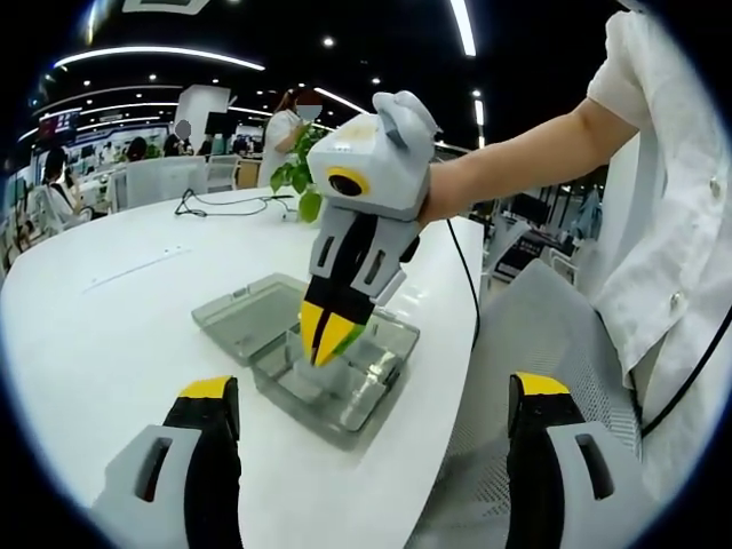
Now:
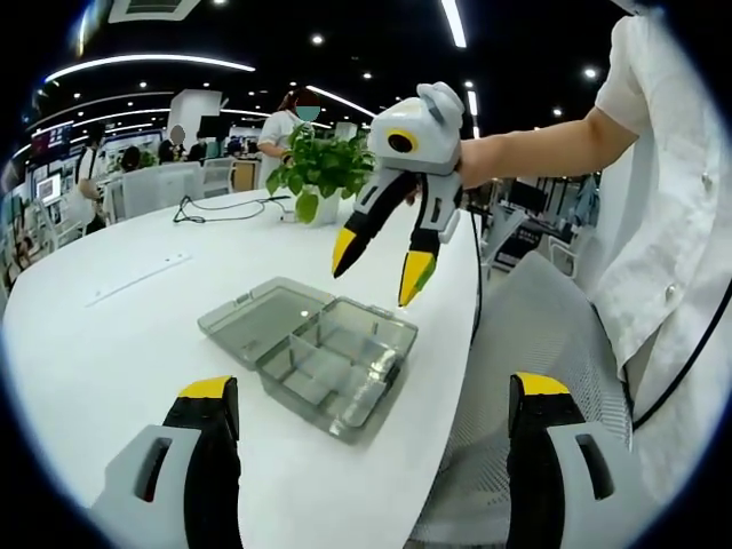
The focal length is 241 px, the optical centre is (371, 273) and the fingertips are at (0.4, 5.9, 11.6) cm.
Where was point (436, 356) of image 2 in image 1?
[437, 360]
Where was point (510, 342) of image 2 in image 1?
[512, 349]
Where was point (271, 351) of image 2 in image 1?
[266, 348]
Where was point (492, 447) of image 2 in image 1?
[492, 455]
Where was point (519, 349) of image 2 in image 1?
[521, 356]
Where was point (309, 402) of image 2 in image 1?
[303, 401]
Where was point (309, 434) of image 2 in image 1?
[304, 434]
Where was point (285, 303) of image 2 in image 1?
[283, 300]
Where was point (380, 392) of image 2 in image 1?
[378, 396]
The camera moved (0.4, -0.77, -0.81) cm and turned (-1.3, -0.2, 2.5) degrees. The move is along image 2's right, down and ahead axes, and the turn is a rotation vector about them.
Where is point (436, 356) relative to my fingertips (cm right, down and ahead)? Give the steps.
Same point in image 1: (437, 360)
Lens distortion: small
With the camera's turn undone = (437, 360) rotated by (1.3, 0.2, -2.5) degrees = (441, 351)
Parallax in x = 441 - 436 = 5 px, too small to triangulate
Estimated depth: about 30.9 cm
Right of the camera: about 9.0 cm
Down from the camera: about 11.4 cm
From the fingertips = (right, down, depth) - fingertips = (9.0, 11.4, 30.9) - (0.4, 5.9, 11.6) = (8.6, 5.5, 19.3) cm
Would closing now pinch that exact spot? no
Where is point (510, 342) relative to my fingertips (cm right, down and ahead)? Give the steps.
Same point in image 1: (512, 349)
Lens distortion: too large to triangulate
Estimated depth: about 28.1 cm
Right of the camera: about 19.1 cm
Down from the camera: about 9.5 cm
From the fingertips = (right, down, depth) - fingertips = (19.1, 9.5, 28.1) - (0.4, 5.9, 11.6) = (18.7, 3.6, 16.5) cm
Would closing now pinch that exact spot? no
